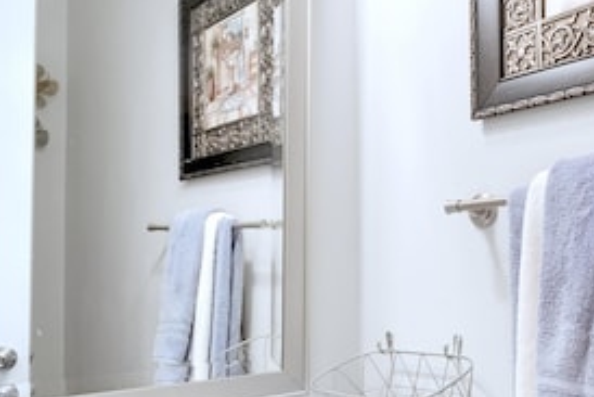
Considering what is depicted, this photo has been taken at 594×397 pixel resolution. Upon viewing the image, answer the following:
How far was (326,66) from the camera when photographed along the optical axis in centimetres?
134

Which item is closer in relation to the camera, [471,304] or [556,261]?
[556,261]

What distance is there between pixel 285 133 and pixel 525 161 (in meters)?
0.48

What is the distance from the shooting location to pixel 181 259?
3.77 ft

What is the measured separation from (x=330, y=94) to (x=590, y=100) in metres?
0.56

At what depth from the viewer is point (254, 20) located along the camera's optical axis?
1280 millimetres

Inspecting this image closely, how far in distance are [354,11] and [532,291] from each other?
0.79 m

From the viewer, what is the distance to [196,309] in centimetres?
115

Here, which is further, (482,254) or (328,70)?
(328,70)

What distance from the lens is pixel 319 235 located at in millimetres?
1280

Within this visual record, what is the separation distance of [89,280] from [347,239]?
19.7 inches

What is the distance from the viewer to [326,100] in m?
1.33

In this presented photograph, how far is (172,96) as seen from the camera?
1.20 metres

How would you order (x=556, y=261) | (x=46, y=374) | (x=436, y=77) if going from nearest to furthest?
(x=556, y=261) → (x=46, y=374) → (x=436, y=77)

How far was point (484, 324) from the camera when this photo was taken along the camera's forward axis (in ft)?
3.37

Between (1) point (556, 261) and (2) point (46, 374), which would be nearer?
(1) point (556, 261)

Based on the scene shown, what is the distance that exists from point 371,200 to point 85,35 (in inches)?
22.5

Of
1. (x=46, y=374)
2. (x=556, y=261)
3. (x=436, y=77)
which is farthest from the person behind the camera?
(x=436, y=77)

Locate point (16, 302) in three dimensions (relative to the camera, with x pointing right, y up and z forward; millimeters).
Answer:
(-398, -159, 987)

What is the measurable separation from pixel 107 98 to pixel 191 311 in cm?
38

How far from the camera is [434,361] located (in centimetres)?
111

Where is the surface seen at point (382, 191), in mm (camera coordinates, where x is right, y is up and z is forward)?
(179, 10, 1264)

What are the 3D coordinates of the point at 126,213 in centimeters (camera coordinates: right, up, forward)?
(-27, -3, 112)
